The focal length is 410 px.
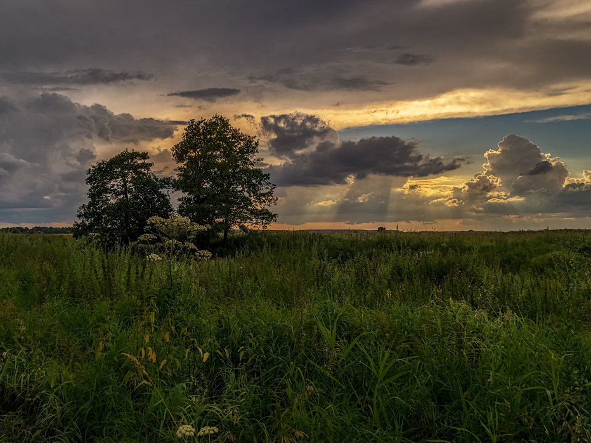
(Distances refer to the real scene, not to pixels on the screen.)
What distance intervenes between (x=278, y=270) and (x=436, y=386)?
579 cm

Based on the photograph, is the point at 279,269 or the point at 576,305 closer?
the point at 576,305

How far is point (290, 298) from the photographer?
24.6ft

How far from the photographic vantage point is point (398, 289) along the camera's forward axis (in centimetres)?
900

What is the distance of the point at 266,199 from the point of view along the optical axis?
2877 cm

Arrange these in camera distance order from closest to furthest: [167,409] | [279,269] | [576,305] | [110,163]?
[167,409], [576,305], [279,269], [110,163]

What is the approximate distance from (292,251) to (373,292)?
10.7 metres

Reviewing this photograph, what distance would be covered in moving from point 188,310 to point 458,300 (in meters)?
5.31

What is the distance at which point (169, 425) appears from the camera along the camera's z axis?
3.82 metres

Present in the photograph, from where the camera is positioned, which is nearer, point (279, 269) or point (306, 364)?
point (306, 364)

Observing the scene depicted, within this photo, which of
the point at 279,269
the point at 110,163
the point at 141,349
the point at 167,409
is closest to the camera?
the point at 167,409

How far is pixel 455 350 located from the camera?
4.50 meters

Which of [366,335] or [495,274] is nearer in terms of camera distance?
[366,335]

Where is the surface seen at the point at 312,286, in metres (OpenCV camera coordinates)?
(0.34, 1.33, 8.54)

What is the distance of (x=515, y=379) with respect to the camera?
156 inches

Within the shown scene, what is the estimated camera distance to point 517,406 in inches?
143

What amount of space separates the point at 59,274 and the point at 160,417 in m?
5.45

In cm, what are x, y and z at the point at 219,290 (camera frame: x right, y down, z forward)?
(-145, 131, 779)

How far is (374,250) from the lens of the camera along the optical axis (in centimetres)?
2157

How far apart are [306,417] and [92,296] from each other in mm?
4833

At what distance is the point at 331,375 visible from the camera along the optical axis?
4.33 m

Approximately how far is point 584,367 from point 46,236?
102ft

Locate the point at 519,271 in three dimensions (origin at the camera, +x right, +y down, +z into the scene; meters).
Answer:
(8.02, 1.80, 15.06)
